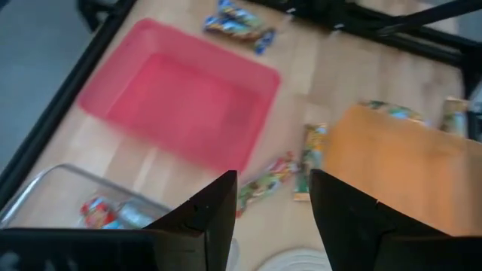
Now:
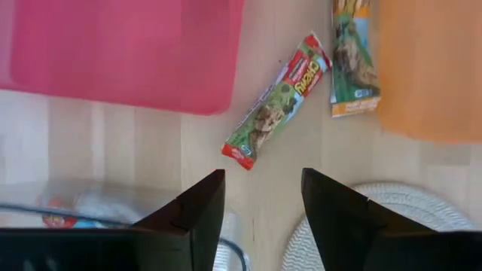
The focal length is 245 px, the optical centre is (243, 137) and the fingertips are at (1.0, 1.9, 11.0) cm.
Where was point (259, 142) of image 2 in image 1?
[248, 201]
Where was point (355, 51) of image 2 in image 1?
[312, 166]
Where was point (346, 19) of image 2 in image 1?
[309, 148]
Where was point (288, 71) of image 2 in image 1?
[274, 166]
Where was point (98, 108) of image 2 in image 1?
[152, 153]
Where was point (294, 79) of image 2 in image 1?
[276, 171]
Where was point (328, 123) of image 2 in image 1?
[290, 203]
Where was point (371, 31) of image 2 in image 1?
[322, 158]
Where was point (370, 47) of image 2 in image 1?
[320, 166]
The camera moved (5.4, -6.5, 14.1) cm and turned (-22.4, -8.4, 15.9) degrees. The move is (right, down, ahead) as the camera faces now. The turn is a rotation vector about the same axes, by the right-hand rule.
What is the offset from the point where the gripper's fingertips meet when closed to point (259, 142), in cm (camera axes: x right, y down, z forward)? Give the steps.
In image 1: (248, 201)
Lens distortion: small
With the camera's turn undone = (248, 201) rotated by (22.4, 8.4, -15.9) degrees = (288, 96)
Parallax in y = 96 - 142 = -46 px
Pixels from centre = 96 - 137 = -41 px
Depth = (focal length × move down - pixels from centre × move ahead) / parallax = (245 × (-6.5) - (-41) × 14.1) / (-46) = (-1592.5 - (-578.1)) / (-46) = -1014.4 / (-46) = 22.1 cm
Right of the camera = (x - centre x) × depth / focal length = (259 - 243) × 22.1 / 245 = 1.4 cm
Down from the camera = (y - centre y) × depth / focal length = (142 - 137) × 22.1 / 245 = 0.5 cm
From the fingertips = (right, down, depth) - fingertips = (1.4, 0.5, 22.1) - (1.0, 1.9, 11.0) = (0.4, -1.4, 11.1) cm
Would closing now pinch that exact spot? no
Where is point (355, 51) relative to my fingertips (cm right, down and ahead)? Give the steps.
In image 1: (312, 166)
Lens distortion: small, but the point shifts too little to triangulate reliably
Depth by eye ≈ 22.8 cm
Right of the camera ≈ 10.6 cm
Down from the camera ≈ -8.1 cm
From the fingertips = (right, down, depth) - fingertips = (10.6, -8.1, 22.8) - (1.0, 1.9, 11.0) = (9.6, -10.0, 11.8) cm
Would closing now pinch that exact spot? no
